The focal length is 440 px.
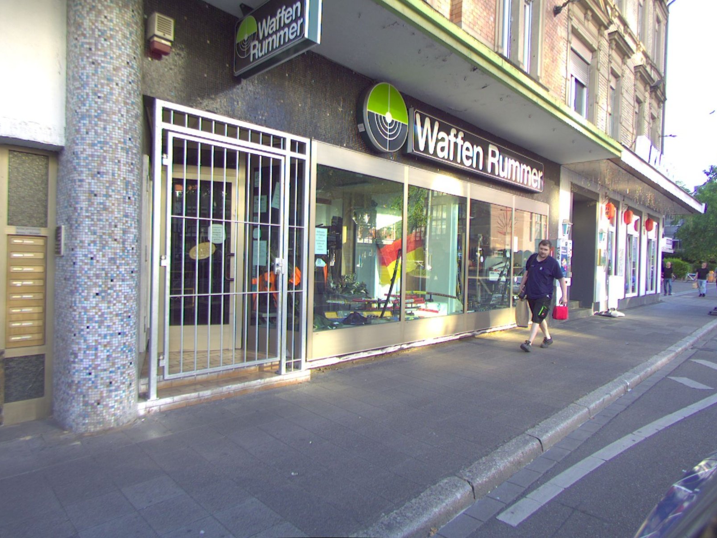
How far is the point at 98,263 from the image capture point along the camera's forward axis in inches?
132

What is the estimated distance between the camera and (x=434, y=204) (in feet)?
26.2

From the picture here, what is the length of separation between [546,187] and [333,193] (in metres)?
6.64

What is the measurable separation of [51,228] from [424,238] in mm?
6026

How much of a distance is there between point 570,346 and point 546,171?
13.0 ft

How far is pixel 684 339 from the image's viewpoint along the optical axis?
30.2ft

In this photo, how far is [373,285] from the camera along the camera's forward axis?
740 centimetres

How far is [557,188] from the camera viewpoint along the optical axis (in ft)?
34.3

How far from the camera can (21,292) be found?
354 cm

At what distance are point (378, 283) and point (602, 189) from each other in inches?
360

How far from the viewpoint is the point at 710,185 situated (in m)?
53.6

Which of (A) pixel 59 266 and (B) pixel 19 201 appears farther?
(A) pixel 59 266

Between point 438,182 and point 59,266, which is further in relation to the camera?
point 438,182

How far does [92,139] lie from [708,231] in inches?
2664

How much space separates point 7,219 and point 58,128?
0.81 m

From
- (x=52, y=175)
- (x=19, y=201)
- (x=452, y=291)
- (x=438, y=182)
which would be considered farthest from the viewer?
(x=452, y=291)

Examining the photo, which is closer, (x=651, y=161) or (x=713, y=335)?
(x=713, y=335)

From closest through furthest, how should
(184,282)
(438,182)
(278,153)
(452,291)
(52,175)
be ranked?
(52,175) < (278,153) < (438,182) < (452,291) < (184,282)

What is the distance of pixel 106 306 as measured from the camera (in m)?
3.44

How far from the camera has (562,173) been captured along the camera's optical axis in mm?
10822

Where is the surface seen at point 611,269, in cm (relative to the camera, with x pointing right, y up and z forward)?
(758, -1, 1394)

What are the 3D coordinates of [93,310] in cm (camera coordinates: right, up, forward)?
(-208, -32, 337)

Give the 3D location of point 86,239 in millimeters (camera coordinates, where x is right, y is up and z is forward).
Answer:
(-2127, 225, 3345)
